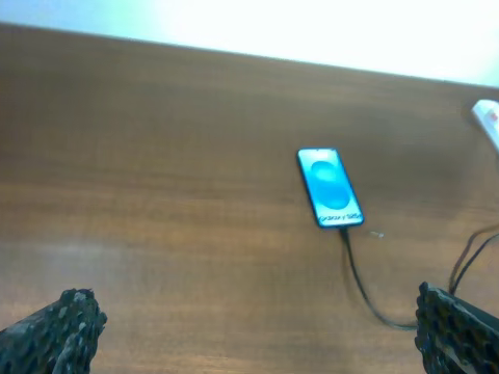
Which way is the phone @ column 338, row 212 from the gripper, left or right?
right
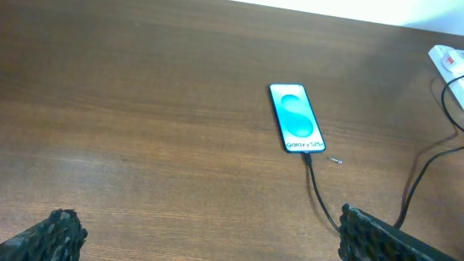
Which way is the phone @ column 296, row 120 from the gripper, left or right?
right
